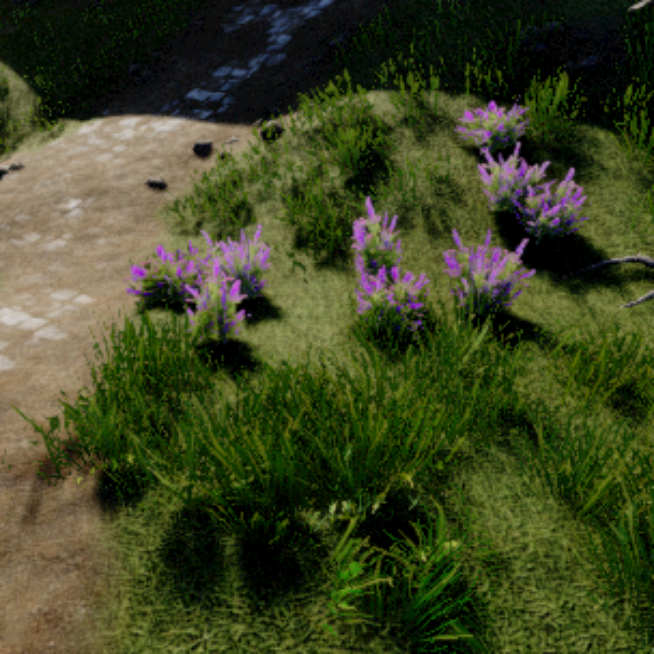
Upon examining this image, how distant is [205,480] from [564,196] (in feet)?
14.2

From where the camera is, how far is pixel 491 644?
319 centimetres

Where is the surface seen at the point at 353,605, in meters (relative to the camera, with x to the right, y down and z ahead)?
(0.10, 1.30, 3.30)

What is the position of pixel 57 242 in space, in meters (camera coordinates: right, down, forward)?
(-3.49, -1.09, 8.38)

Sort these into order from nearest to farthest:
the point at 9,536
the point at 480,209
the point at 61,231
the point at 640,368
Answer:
the point at 9,536
the point at 640,368
the point at 480,209
the point at 61,231

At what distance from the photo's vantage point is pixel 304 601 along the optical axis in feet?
10.9

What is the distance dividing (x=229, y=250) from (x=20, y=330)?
2089mm

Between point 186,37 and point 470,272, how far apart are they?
31.6ft

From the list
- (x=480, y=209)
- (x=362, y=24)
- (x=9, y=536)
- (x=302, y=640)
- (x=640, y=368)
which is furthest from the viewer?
(x=362, y=24)

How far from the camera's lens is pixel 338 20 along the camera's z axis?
11191 mm

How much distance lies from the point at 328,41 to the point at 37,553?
30.8ft

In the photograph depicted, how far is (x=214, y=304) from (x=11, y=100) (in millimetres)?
10290

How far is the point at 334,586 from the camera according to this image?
329 centimetres

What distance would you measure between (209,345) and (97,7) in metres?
12.1

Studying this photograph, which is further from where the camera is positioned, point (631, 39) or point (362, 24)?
point (362, 24)

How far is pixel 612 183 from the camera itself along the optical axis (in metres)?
7.13

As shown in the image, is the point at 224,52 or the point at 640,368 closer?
the point at 640,368

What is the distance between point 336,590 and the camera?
3353mm

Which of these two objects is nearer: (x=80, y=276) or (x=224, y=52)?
(x=80, y=276)

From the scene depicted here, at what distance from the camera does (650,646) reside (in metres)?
3.26

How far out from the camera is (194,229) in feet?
27.0

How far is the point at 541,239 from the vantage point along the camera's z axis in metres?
6.75

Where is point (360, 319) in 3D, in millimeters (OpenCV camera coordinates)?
(206, -60, 5215)
